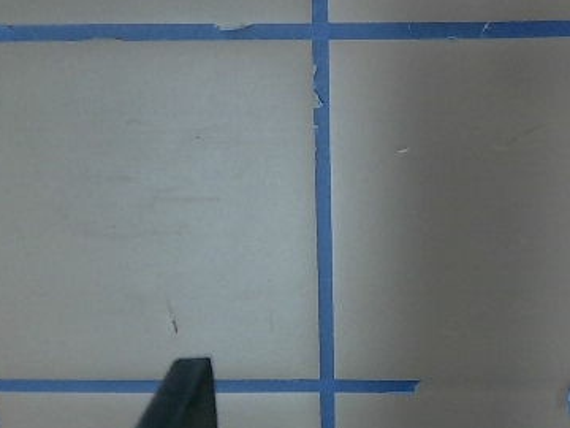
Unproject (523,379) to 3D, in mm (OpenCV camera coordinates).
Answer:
(161, 112, 488)

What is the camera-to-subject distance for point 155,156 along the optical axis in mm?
475

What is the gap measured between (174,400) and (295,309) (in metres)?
0.37

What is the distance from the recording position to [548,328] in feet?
1.56

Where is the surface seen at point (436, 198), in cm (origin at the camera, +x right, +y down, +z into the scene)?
(9.5, -0.9, 46.1)

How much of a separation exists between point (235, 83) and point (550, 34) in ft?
0.63

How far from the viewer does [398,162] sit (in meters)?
0.46

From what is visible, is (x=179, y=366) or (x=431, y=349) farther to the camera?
(x=431, y=349)

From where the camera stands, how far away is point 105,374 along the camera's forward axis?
52.5cm

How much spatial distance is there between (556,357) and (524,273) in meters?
0.07

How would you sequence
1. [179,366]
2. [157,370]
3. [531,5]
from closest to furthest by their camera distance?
[179,366], [531,5], [157,370]

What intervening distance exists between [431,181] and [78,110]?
8.77 inches

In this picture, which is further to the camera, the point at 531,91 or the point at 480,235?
the point at 480,235

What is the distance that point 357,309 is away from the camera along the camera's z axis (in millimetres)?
489

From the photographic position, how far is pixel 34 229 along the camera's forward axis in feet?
1.64

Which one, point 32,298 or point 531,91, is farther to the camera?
point 32,298

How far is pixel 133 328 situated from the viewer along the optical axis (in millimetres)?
511

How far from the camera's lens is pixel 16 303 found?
1.702 feet

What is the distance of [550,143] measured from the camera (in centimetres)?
44.1

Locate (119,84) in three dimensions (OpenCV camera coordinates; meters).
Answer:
(-0.100, -0.079, 0.467)

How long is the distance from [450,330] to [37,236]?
0.28m

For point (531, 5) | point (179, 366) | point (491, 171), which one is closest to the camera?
point (179, 366)

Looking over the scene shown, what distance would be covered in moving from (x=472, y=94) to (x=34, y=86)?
0.880ft
